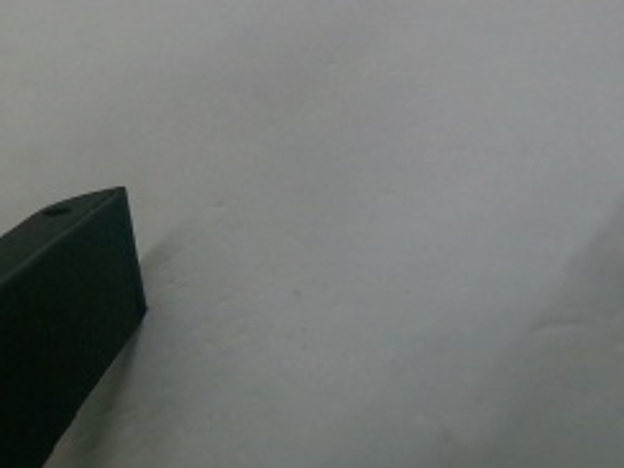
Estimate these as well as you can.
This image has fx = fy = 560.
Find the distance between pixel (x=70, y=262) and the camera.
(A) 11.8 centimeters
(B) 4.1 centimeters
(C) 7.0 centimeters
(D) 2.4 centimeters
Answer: (C)
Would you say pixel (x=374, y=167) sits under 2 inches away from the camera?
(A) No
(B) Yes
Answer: (A)
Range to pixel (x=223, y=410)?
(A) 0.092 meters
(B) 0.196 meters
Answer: (A)
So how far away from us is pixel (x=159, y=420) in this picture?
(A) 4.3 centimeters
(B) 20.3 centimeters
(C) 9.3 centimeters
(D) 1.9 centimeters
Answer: (C)
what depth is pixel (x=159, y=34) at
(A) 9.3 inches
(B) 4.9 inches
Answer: (B)
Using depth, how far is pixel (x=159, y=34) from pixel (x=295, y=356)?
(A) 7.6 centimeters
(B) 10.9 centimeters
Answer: (A)
